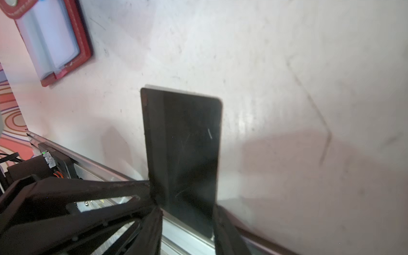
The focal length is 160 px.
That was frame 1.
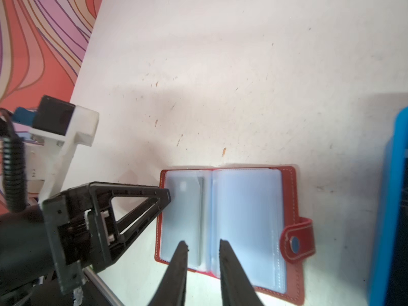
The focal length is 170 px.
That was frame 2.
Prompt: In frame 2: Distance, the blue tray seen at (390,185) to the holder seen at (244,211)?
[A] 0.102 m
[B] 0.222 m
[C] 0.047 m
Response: A

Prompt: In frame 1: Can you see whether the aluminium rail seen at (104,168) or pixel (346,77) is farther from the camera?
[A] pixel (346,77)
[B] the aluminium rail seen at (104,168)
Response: B

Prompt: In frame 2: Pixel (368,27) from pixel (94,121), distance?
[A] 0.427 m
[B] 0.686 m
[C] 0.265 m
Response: C

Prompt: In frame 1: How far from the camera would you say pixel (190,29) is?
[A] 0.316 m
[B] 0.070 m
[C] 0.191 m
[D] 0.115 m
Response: B

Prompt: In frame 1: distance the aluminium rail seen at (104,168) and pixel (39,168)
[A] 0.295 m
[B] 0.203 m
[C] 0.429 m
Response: B

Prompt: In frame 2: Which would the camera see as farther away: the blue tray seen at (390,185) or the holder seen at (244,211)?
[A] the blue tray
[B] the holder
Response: B

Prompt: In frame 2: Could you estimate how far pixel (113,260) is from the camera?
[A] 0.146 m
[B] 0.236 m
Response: A

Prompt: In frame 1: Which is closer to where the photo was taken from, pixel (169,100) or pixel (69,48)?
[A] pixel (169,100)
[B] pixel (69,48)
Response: A

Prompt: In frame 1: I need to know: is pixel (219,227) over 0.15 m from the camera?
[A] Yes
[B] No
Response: B

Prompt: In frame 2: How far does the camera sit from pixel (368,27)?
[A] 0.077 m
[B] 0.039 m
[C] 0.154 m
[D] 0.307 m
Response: C

